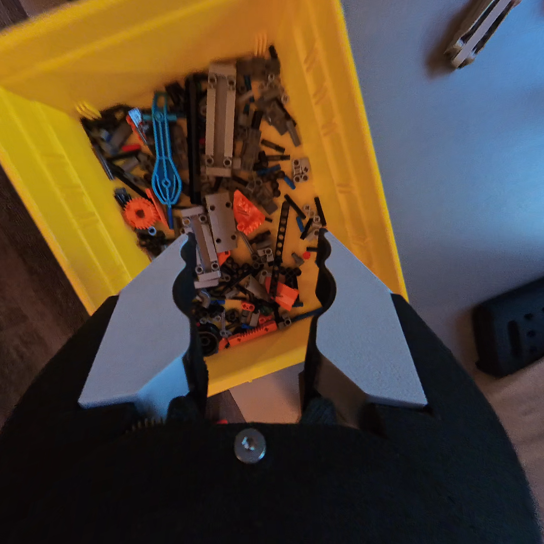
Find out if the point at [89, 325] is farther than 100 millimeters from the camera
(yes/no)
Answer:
No.
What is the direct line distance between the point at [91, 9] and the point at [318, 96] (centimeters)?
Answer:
14.4 centimeters.
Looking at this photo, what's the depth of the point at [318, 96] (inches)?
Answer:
7.6 inches.
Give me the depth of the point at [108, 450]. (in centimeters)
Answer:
5.0 centimeters.
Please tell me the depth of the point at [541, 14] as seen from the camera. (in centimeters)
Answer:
25.1 centimeters.
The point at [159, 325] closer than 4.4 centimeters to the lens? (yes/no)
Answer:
No.
